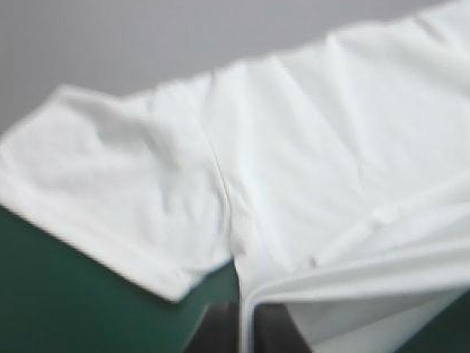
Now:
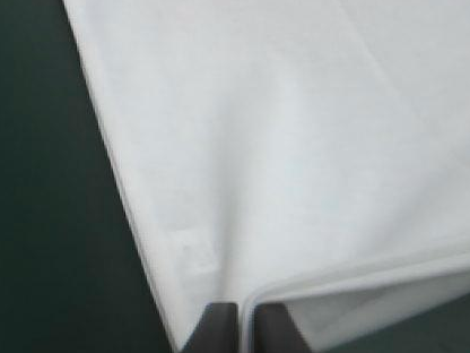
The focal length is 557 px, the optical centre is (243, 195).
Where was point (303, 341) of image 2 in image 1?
on the gripper
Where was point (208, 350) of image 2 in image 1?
on the gripper
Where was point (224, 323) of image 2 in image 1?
on the gripper
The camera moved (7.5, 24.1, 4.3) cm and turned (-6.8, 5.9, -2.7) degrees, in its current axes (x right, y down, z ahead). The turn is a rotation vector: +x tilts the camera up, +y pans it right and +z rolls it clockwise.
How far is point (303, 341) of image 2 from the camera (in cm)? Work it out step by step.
In image 1: it moves with the camera, so can't triangulate
Depth: about 9.8 cm
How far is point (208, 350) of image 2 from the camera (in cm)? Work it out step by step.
In image 1: it moves with the camera, so can't triangulate
Depth: about 9.3 cm
